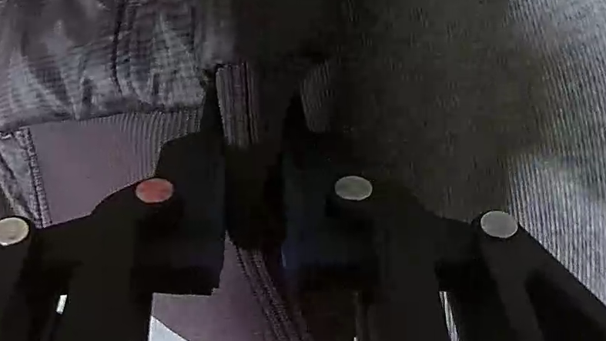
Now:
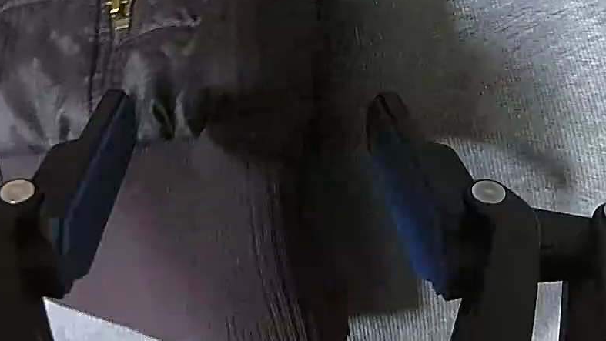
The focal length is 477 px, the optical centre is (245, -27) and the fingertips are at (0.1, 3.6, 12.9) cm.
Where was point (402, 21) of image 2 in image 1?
out of view
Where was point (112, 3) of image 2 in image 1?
out of view
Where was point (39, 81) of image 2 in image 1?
[63, 43]
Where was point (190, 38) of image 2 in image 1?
out of view
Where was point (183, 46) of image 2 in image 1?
out of view
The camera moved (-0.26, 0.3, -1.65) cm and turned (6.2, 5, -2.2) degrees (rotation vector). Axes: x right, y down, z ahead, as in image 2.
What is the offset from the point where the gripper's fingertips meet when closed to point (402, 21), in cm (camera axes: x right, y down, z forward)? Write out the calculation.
Match in image 1: out of view, so can't triangulate
Depth ≈ 13.6 cm
Right of the camera ≈ 4.7 cm
Down from the camera ≈ 1.4 cm
From the fingertips = (right, down, depth) - fingertips = (4.7, 1.4, 13.6) - (0.1, 3.6, 12.9) = (4.6, -2.2, 0.7) cm
Between the fingers? no
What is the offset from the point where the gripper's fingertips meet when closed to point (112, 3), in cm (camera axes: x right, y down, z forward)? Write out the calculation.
Match in image 1: out of view, so can't triangulate
Depth ≈ 17.2 cm
Right of the camera ≈ -5.0 cm
Down from the camera ≈ 1.1 cm
From the fingertips = (right, down, depth) - fingertips = (-5.0, 1.1, 17.2) - (0.1, 3.6, 12.9) = (-5.1, -2.5, 4.3) cm
Between the fingers? no
